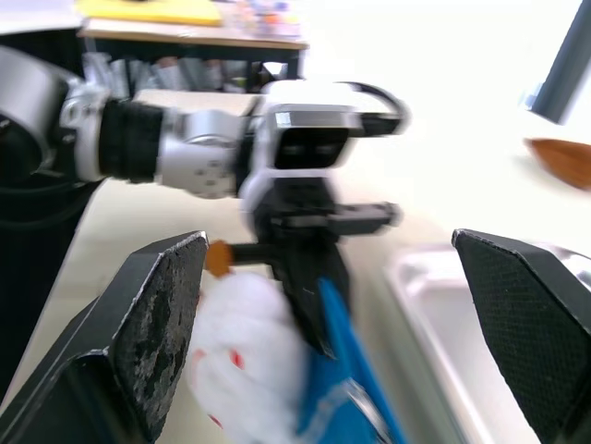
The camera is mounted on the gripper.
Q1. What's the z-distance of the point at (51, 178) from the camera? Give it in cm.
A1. about 26.7 centimeters

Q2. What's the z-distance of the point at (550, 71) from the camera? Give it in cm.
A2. about 86.8 centimeters

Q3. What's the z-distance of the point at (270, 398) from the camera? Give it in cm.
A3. about 15.0 centimeters

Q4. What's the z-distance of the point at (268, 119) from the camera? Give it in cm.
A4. about 18.4 centimeters

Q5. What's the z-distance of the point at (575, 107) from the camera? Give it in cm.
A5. about 83.9 centimeters

